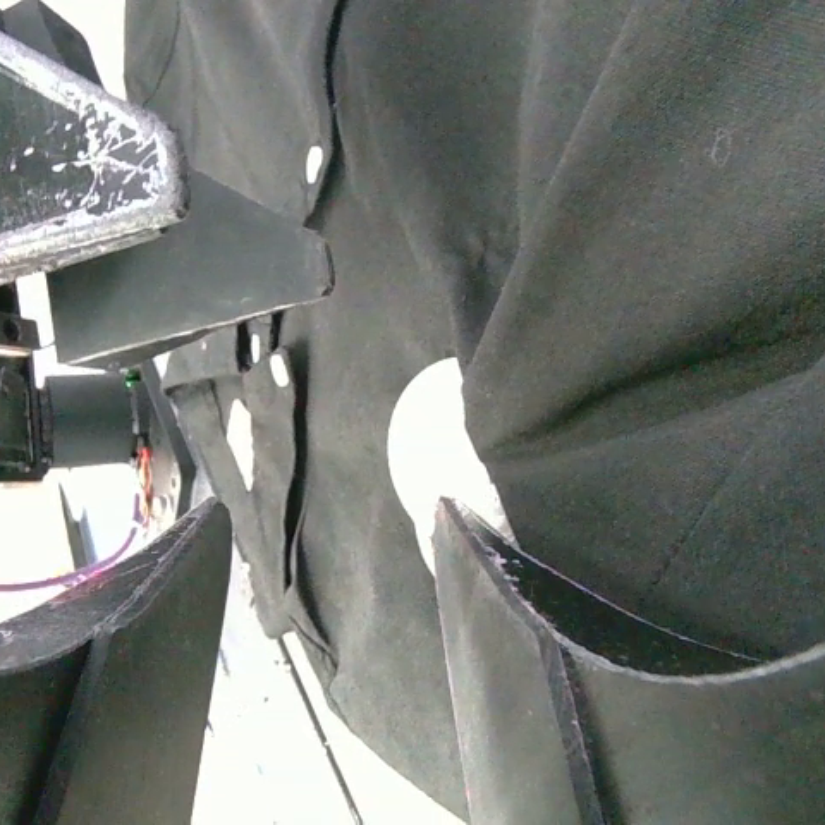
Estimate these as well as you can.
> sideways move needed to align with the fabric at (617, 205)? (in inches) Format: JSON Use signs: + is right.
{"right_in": 1.9}
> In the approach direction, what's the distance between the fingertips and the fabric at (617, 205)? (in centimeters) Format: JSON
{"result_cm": 1.8}
